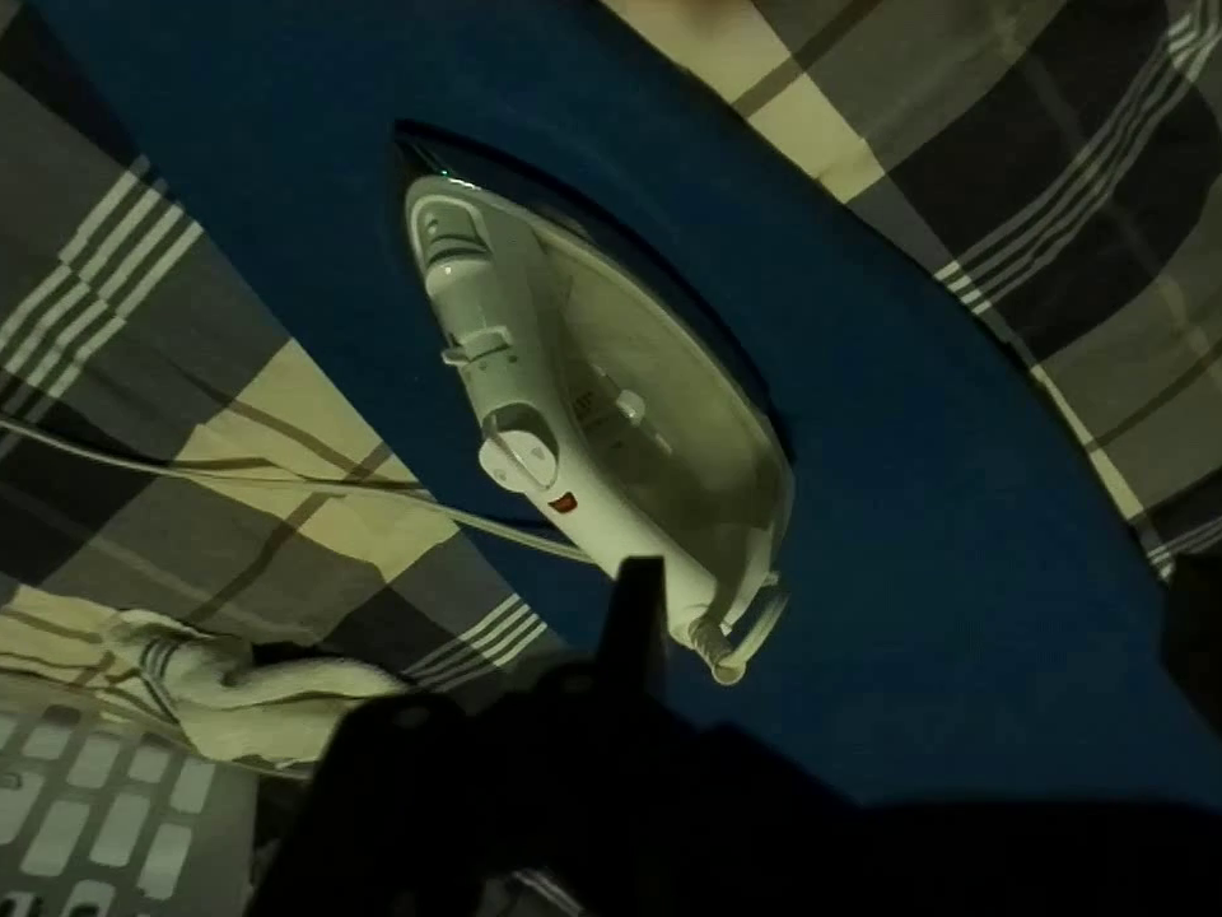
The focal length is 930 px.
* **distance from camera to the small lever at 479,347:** 37cm
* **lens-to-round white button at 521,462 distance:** 36cm
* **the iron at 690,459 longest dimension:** 23cm
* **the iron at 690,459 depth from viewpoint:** 46cm
